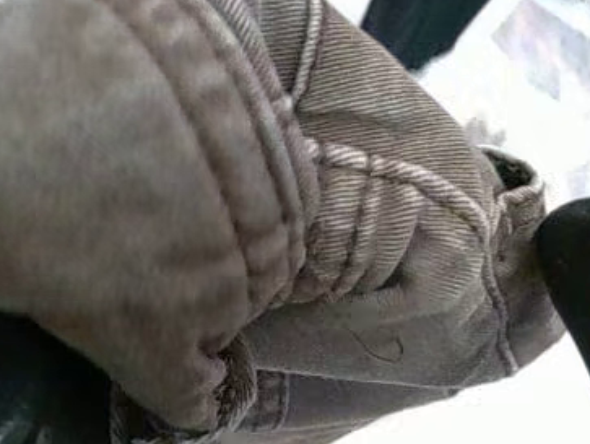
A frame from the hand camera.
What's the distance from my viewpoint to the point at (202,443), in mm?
Close to 76 mm.
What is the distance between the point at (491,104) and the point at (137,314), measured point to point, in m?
Looks like 1.191 m.
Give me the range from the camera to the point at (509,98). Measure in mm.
The point at (509,98) sits about 1197 mm away.
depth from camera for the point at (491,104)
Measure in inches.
Approximately 46.3 in.
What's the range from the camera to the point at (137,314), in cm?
About 5.9 cm.
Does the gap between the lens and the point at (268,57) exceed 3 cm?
Yes.
